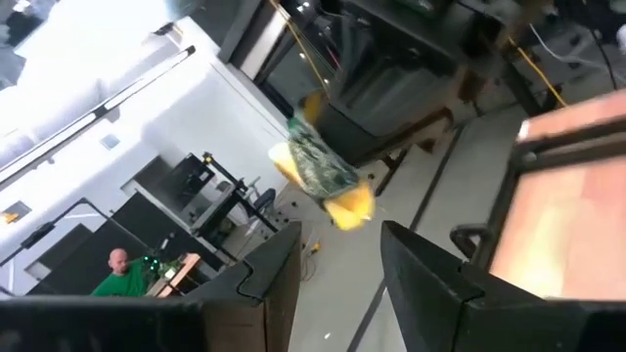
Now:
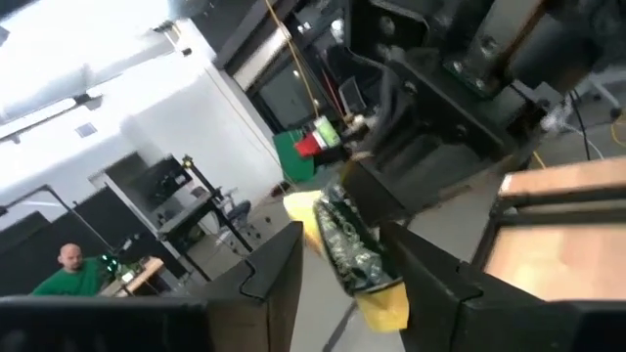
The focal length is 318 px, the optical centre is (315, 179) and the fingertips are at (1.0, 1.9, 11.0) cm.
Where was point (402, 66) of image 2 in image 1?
[355, 6]
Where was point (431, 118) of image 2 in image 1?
[391, 50]
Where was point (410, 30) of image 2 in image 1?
out of view
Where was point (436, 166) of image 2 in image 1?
[400, 93]
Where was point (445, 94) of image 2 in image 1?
[394, 21]
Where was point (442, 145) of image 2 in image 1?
[406, 74]
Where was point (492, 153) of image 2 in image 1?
[448, 69]
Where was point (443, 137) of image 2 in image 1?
[404, 65]
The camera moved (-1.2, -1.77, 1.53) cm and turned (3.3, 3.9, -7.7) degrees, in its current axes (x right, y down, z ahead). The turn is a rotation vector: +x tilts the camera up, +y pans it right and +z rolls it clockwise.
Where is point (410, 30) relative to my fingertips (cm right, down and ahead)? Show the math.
Same point in image 1: out of view, so can't triangulate
Depth by eye ~ 16.1 cm
Right of the camera = (x - centre x) * depth / focal length = (410 - 315) * 16.1 / 318 = 4.8 cm
Down from the camera = (y - centre y) * depth / focal length = (30 - 179) * 16.1 / 318 = -7.5 cm
From the fingertips = (right, down, depth) - fingertips = (4.8, -7.5, 16.1) - (1.0, 1.9, 11.0) = (3.8, -9.4, 5.1) cm
If I closed now, would that point be between the fingertips? no
